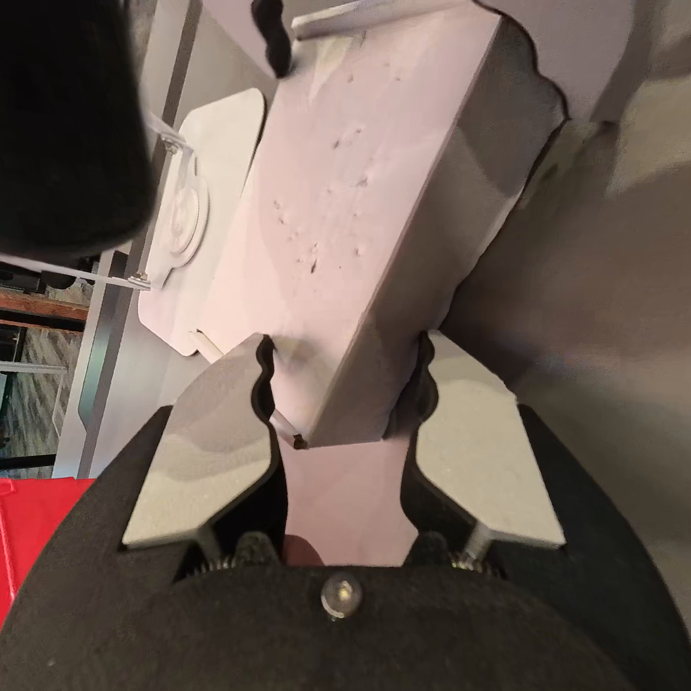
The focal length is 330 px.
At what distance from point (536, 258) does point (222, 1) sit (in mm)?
143

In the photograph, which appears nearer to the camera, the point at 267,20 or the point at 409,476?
the point at 409,476

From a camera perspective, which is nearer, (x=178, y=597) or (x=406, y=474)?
(x=178, y=597)

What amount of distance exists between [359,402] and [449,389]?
4.4cm

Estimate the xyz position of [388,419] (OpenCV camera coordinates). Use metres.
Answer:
(0.020, 0.035, 0.152)

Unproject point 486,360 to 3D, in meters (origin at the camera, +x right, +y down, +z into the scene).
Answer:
(0.057, 0.006, 0.134)

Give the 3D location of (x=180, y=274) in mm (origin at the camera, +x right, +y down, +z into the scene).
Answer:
(-157, -66, 322)

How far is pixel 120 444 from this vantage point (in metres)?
0.378

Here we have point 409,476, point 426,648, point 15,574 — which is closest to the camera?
point 426,648

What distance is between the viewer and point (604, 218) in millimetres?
117

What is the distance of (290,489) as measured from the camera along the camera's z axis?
0.195m

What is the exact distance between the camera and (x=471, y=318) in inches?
5.53

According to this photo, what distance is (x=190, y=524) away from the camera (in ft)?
0.198

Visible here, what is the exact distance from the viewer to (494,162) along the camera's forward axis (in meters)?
0.115

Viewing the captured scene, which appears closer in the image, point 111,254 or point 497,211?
point 497,211

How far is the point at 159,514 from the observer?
0.203ft

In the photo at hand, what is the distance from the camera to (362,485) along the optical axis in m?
0.163

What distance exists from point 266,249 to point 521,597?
145mm

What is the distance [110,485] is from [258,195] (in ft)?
0.448

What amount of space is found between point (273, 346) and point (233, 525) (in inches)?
3.28

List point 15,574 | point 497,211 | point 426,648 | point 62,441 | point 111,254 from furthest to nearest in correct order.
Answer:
point 62,441 > point 111,254 > point 15,574 > point 497,211 > point 426,648

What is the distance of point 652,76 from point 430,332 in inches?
4.28

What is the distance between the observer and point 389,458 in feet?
0.510
